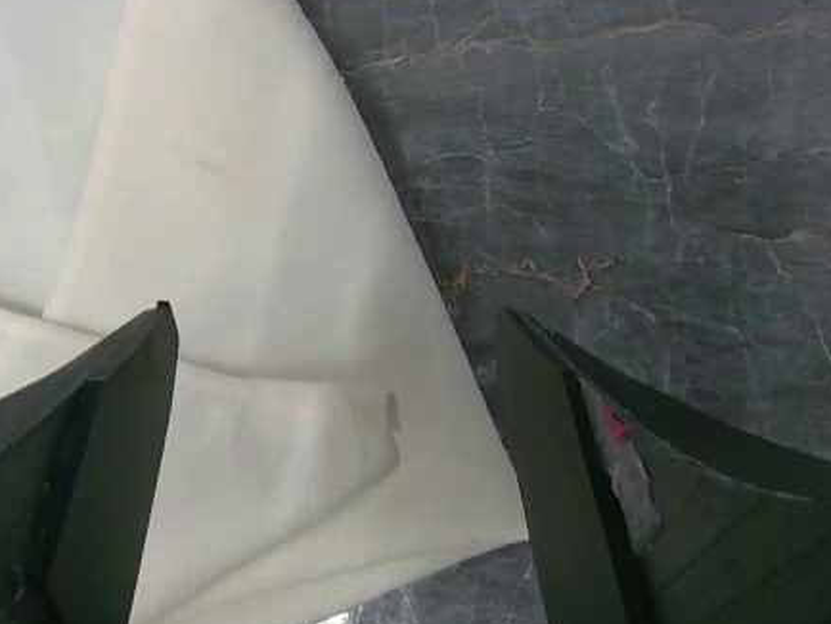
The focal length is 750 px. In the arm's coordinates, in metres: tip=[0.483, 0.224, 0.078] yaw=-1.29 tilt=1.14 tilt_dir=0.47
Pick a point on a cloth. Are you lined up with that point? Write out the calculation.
Cloth: at (94, 117)
Going straight down, the gripper lands at: (412, 346)
Offset right in the picture ≈ -0.114 m
Offset up in the picture ≈ 0.083 m
Picture right, in the arm's axes = (cos(yaw), sin(yaw)) = (cos(-1.29), sin(-1.29)) = (0.277, -0.961)
Picture up, in the arm's axes = (-sin(yaw), cos(yaw)) = (0.961, 0.277)
Move = offset right × picture right + offset up × picture up = -0.114 × (0.277, -0.961) + 0.083 × (0.961, 0.277) = (0.048, 0.133) m
Goal = tip + move = (0.483, 0.224) + (0.048, 0.133) = (0.531, 0.357) m
Length of the move = √(0.048² + 0.133²) = 0.141 m
Lined up (within 0.02 m)? 0.141 ≥ 0.02, so no
